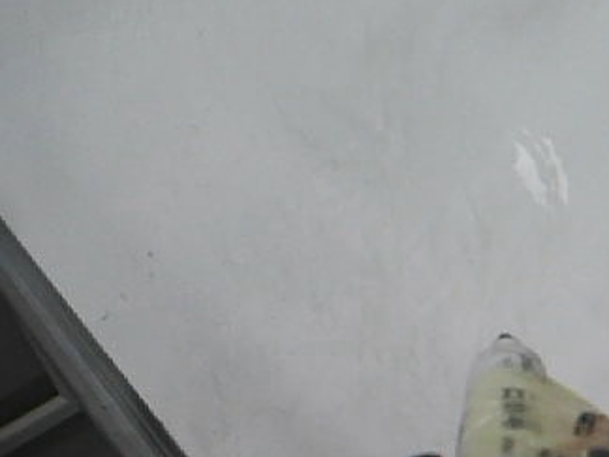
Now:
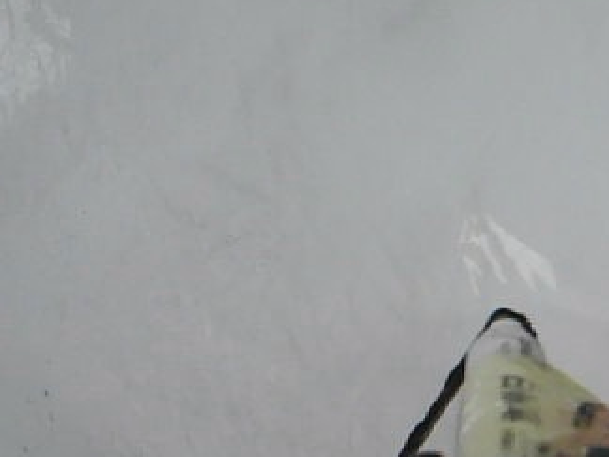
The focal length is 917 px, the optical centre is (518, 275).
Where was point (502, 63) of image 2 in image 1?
[597, 71]
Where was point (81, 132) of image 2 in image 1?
[215, 37]
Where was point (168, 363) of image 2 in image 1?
[264, 253]
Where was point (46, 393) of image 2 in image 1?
[149, 254]
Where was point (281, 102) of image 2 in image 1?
[400, 56]
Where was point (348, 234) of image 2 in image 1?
[440, 181]
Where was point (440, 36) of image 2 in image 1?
[549, 35]
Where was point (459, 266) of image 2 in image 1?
[529, 228]
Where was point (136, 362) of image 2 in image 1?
[236, 245]
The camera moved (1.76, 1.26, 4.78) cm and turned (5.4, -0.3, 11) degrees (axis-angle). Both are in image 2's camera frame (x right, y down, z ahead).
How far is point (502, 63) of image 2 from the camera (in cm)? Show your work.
In image 1: (597, 71)
Lens distortion: small
Corrected for the turn = (597, 71) rotated by (-5.4, 0.3, -11) degrees = (569, 148)
Parallax in y = 148 - 63 = 85 px
Pixels from centre = 148 - 275 = -127 px
Depth = (focal length * move down - pixels from centre * move ahead) / parallax = (917 * 1.26 - (-127) * 4.78) / 85 = (1155.42 - (-607.06)) / 85 = 1762.48 / 85 = 20.7 cm
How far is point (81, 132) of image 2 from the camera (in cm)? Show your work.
In image 1: (215, 37)
Lens distortion: small
Corrected for the turn = (215, 37) rotated by (-5.4, 0.3, -11) degrees = (194, 187)
Parallax in x = 194 - 81 = 113 px
Pixels from centre = 194 - 518 = -324 px
Depth = (focal length * move right - pixels from centre * move ahead) / parallax = (917 * 1.76 - (-324) * 4.78) / 113 = (1613.92 - (-1548.72)) / 113 = 3162.64 / 113 = 28.0 cm
